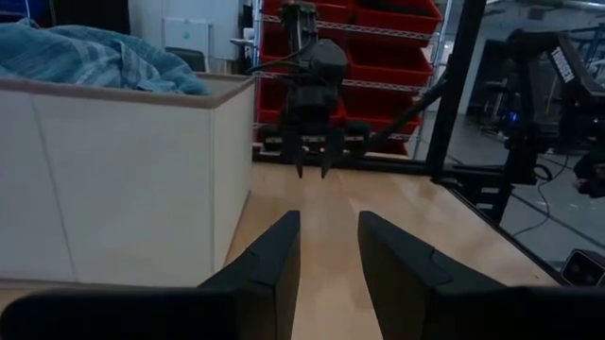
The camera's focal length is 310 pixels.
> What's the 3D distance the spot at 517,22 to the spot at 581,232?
Looks like 362.4 centimetres.
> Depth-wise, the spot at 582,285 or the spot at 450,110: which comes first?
That would be the spot at 582,285.
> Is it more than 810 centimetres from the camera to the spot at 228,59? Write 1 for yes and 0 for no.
0
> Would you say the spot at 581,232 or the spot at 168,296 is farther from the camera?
Farther: the spot at 581,232
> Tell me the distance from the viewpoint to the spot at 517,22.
Close to 448.2 centimetres.
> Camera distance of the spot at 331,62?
It's about 50.5 centimetres away.
